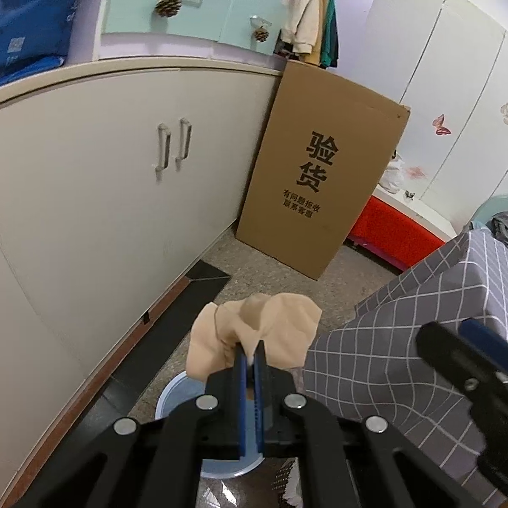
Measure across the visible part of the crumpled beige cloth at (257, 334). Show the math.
Actual size ≈ 6.8 cm
Edges: (189, 342), (318, 327)
Size in pixels = sqrt((318 - 189)^2 + (342 - 327)^2) = 130 px
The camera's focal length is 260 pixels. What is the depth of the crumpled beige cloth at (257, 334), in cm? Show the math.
Distance from the camera = focal length * actual size / size in pixels = 260 * 6.8 / 130 = 13.6 cm
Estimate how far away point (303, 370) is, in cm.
46.7
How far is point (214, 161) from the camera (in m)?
0.68
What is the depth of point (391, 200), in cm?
113.9
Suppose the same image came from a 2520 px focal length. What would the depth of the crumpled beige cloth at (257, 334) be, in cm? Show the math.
Distance from the camera = focal length * actual size / size in pixels = 2520 * 6.8 / 130 = 131.8 cm
